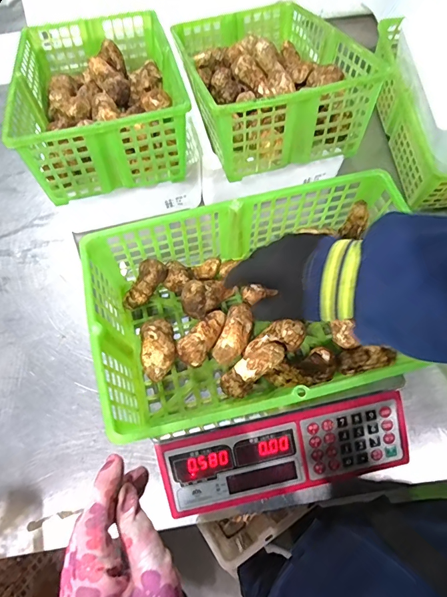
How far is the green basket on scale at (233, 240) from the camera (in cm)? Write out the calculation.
Opposite edges: (83, 276), (407, 207)
Physical span ≈ 36.1 cm
Span in pixels = √((407 - 83)² + (276 - 207)²) = 331 px
Focal length ≈ 380 px
Depth = focal length · physical span / span in pixels = 380 · 36.1 / 331 = 41.4 cm
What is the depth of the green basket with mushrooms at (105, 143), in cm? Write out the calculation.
Opposite edges: (95, 18), (95, 196)
Physical span ≈ 25.5 cm
Span in pixels = 196 - 18 = 178 px
Depth = focal length · physical span / span in pixels = 380 · 25.5 / 178 = 54.4 cm
